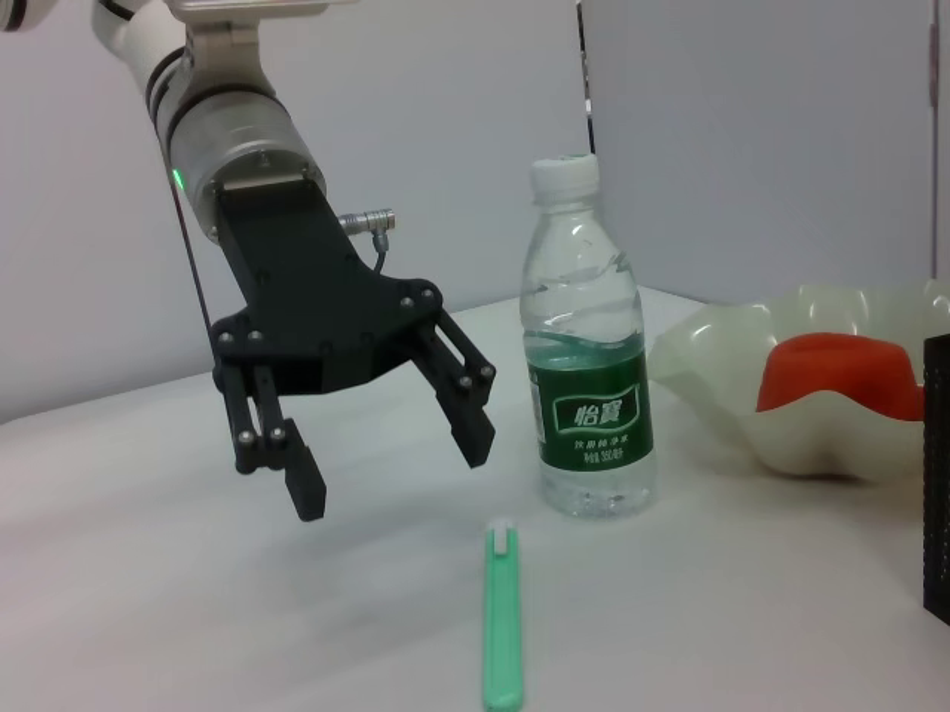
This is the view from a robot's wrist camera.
- Length of the bottle (longest side)? Use a full sentence.
- The longest side of the bottle is approximately 0.177 meters.
- Compared to 0.035 meters, is the bottle wider?
- yes
- What is the true 3D distance from the bottle near x=591, y=386 to the knife near x=505, y=614? Use a full sentence.
- A string stretched from the bottle to the knife would measure 0.116 meters.
- i need the depth for the knife
Use a full sentence.
- As far as I can tell, the knife is 0.372 meters from the camera.
- What's the depth of the bottle in this frame? Use a full sentence.
- The distance from the camera to the bottle is 0.428 meters.
